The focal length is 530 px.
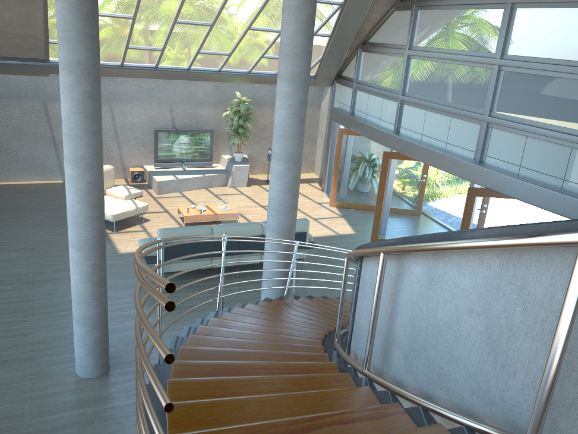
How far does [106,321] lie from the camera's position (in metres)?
6.09

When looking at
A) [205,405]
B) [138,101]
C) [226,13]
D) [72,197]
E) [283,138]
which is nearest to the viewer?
[205,405]

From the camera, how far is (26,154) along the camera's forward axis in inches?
508

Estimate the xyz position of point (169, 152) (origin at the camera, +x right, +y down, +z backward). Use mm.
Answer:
(-3160, -1698, -13888)

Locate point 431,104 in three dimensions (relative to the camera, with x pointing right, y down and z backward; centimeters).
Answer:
(262, -207, -967)

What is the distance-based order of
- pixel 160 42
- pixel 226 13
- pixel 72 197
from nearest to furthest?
pixel 72 197 < pixel 226 13 < pixel 160 42

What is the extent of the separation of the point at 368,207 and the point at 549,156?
5958 millimetres

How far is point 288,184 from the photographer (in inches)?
251

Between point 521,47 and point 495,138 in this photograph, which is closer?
point 521,47

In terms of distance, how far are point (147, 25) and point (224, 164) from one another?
491 centimetres

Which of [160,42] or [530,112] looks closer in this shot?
[530,112]

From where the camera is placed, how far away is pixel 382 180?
10.6 m

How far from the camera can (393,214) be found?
35.4 feet

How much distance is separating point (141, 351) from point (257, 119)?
45.5 feet

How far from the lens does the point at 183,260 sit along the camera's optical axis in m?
8.53

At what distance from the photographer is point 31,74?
11968 mm

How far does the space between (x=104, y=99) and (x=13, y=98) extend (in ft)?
6.59

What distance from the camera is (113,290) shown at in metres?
8.21

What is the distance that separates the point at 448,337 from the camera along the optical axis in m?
2.27

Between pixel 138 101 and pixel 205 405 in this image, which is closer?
pixel 205 405

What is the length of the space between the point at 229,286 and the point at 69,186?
375 centimetres

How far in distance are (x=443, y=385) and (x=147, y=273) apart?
5.25 feet

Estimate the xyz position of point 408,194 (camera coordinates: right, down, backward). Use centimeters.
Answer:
(242, -46, -1066)
